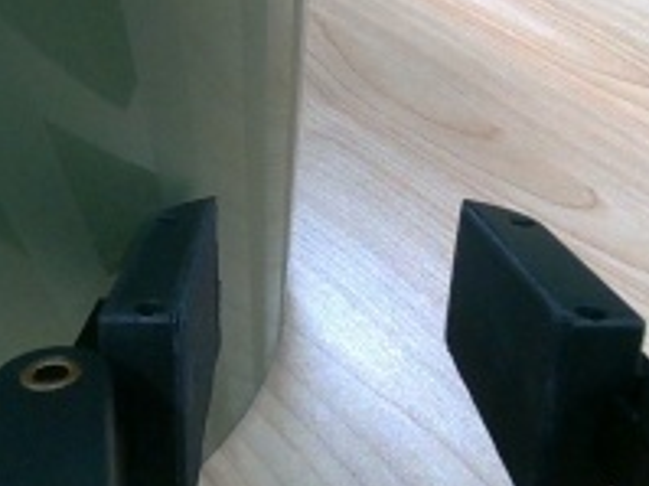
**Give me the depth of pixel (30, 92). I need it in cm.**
Roughly 8.8 cm.

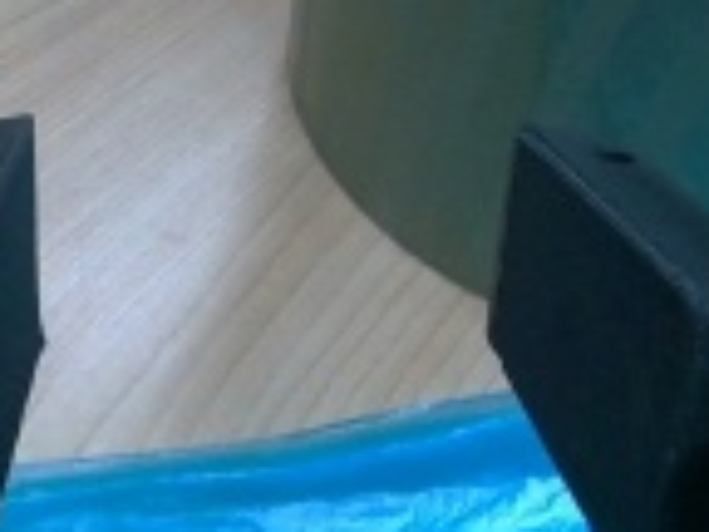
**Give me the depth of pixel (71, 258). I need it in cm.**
Roughly 23.8 cm.

